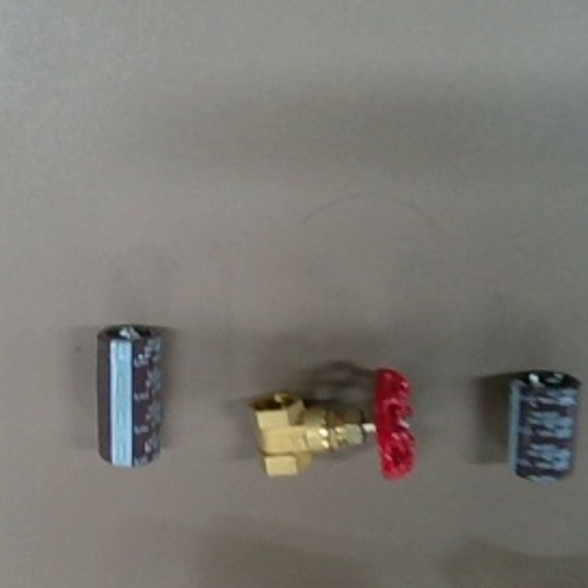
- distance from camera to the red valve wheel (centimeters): 38
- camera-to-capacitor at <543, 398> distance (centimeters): 38
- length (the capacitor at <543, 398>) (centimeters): 5
